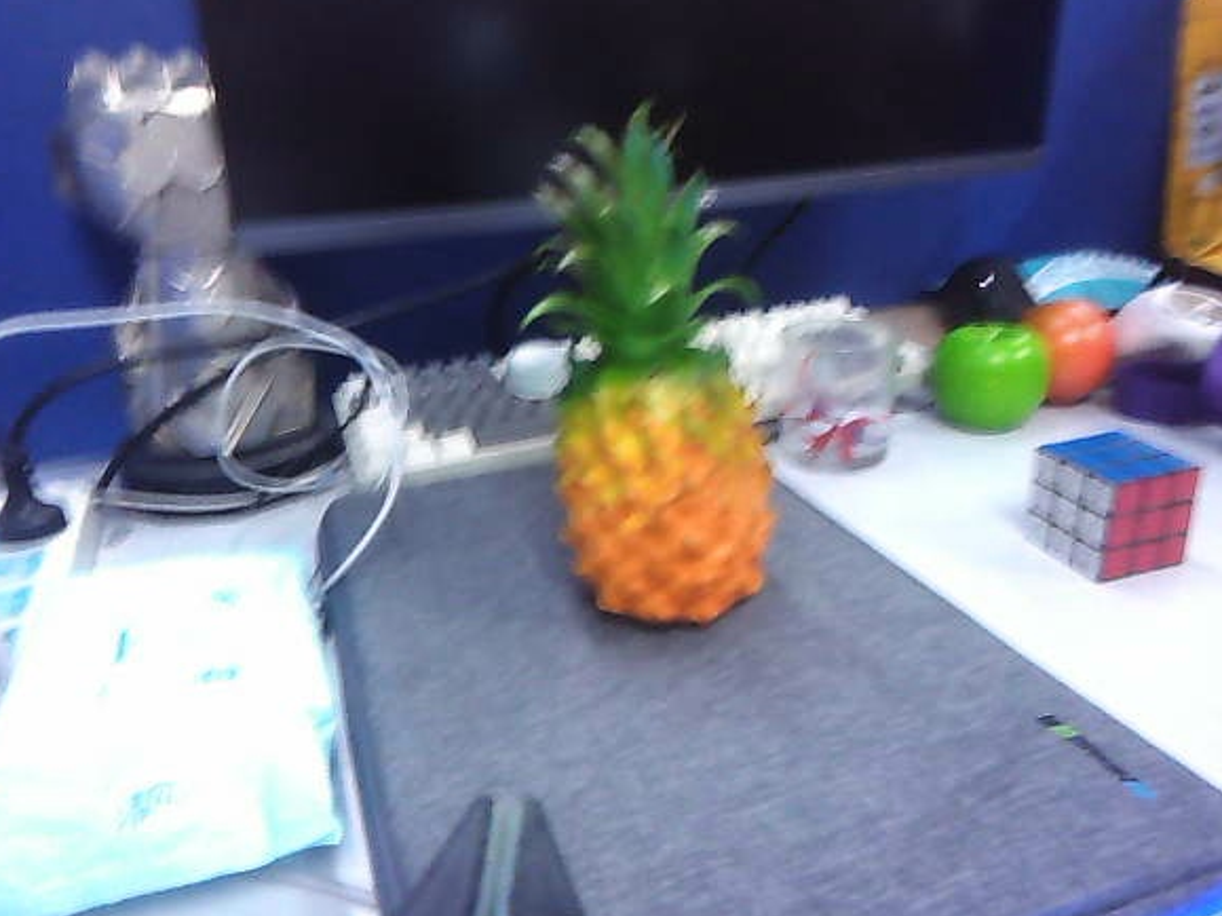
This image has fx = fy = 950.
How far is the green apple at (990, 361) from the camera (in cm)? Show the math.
Physical size ≈ 7.8 cm
Opposite edges: (990, 323), (990, 429)
Size in pixels = 429 − 323 = 106 px
Distance from the camera = focal length × physical size ÷ size in pixels = 950 × 7.8 ÷ 106 = 69.9 cm
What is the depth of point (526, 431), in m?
0.654
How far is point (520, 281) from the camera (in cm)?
78.8
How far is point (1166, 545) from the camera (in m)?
0.510
